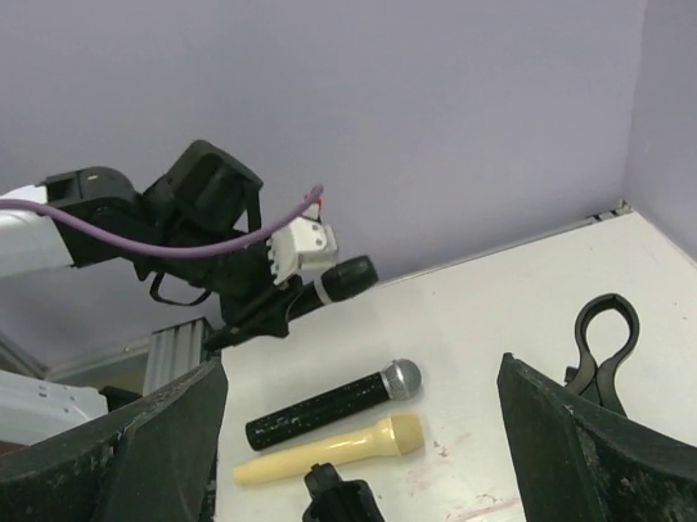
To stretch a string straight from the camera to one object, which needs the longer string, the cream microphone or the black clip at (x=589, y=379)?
The cream microphone.
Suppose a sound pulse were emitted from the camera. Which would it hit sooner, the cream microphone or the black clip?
The black clip.
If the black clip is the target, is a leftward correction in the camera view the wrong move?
Yes.
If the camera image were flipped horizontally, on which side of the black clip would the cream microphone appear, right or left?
Right.
